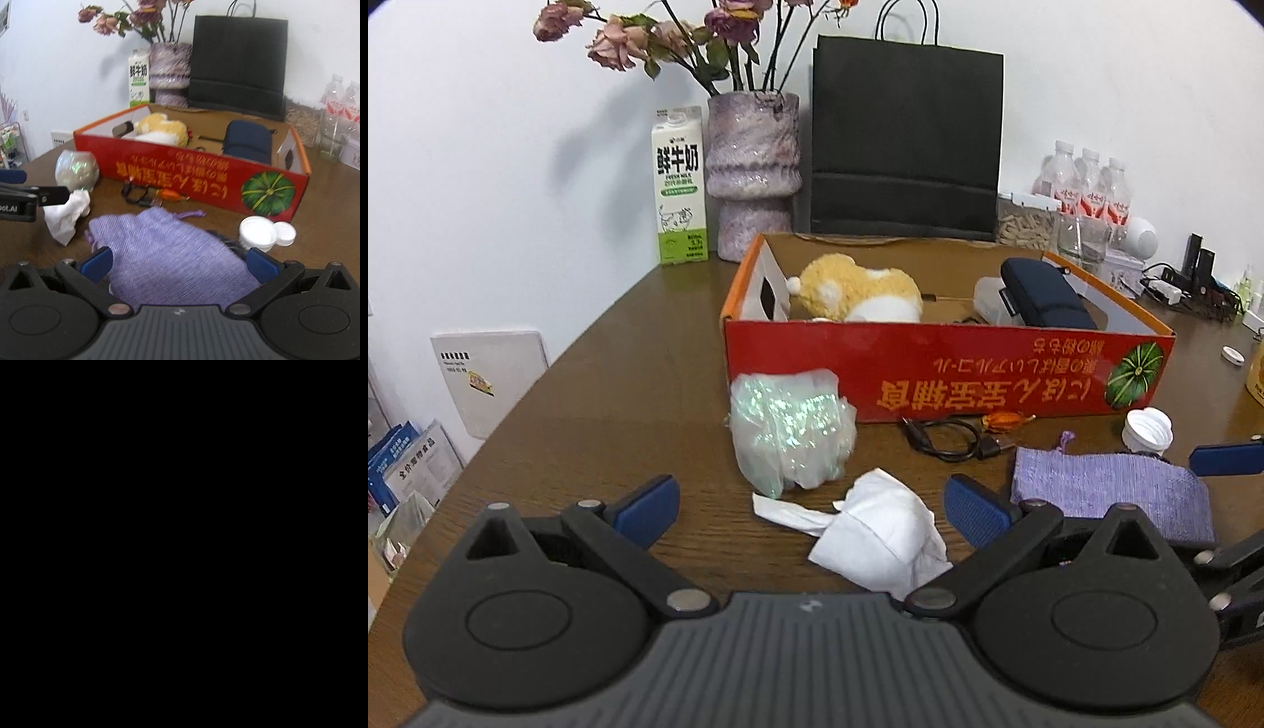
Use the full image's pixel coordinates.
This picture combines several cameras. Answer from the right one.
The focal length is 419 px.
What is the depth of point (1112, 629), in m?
0.042
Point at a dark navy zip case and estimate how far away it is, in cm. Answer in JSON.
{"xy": [1046, 300], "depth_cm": 29.6}
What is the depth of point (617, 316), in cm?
41.7
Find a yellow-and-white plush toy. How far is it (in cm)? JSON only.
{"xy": [856, 288], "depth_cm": 32.8}
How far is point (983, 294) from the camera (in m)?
0.397
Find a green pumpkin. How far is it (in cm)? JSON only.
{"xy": [1135, 375], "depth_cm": 24.6}
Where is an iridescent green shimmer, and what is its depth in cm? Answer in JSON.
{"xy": [788, 431], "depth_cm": 18.1}
